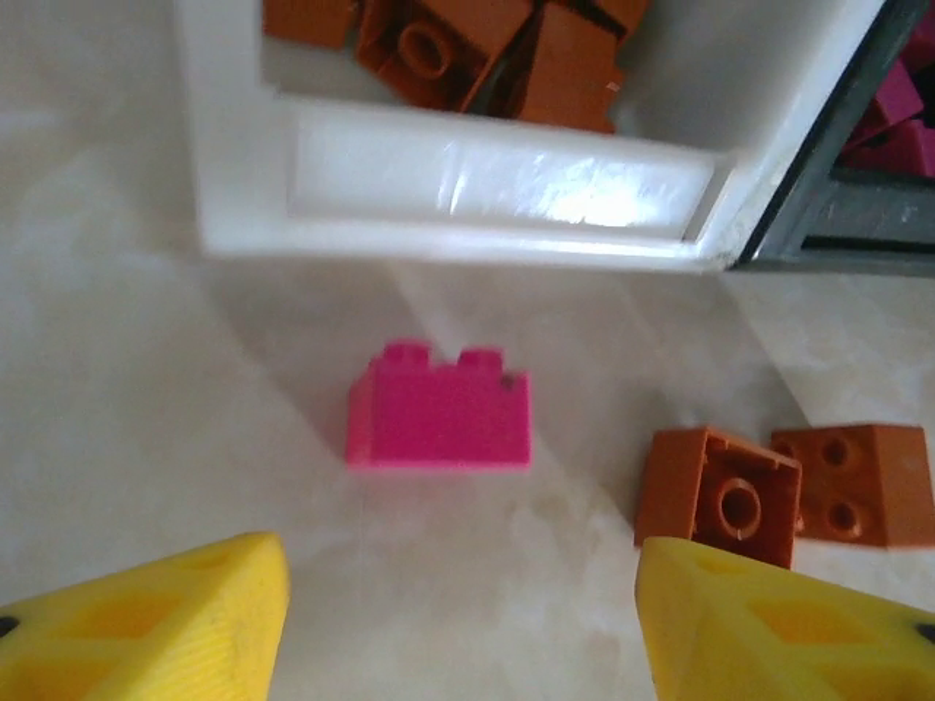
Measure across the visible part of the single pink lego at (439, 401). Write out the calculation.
Actual size ≈ 1.9 cm
Endpoints: (438, 467), (441, 363)
Apparent size = √((441 − 438)² + (467 − 363)²) = 104 px
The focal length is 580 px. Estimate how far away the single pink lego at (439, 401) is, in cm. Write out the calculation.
Distance from the camera = focal length × actual size ÷ apparent size = 580 × 1.9 ÷ 104 = 10.6 cm
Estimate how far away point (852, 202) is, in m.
0.143
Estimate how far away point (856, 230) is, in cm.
15.0
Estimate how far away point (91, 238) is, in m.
0.122
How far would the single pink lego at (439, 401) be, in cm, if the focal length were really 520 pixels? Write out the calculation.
Distance from the camera = focal length × actual size ÷ apparent size = 520 × 1.9 ÷ 104 = 9.5 cm
